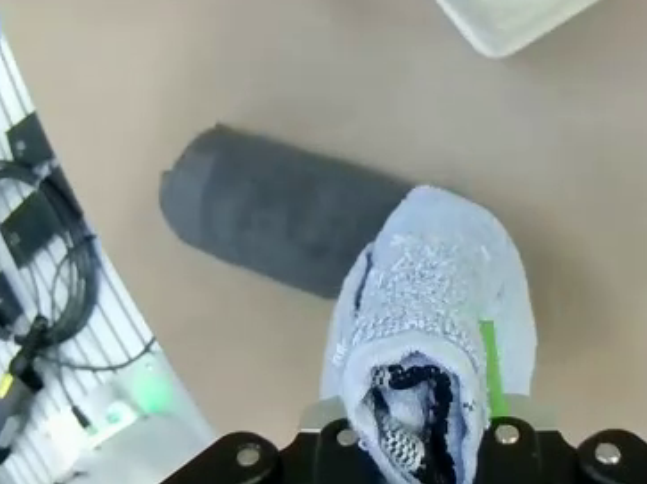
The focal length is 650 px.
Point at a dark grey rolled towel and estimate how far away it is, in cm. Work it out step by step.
Position in the image: (271, 210)
Edges: (257, 271), (299, 148)
Size in pixels = √((299 - 257)² + (271 - 148)²) = 130 px
True size ≈ 8.1 cm
Distance from the camera = focal length × true size / size in pixels = 650 × 8.1 / 130 = 40.5 cm
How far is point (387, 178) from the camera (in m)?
0.400
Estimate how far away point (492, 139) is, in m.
0.423
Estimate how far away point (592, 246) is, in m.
0.415
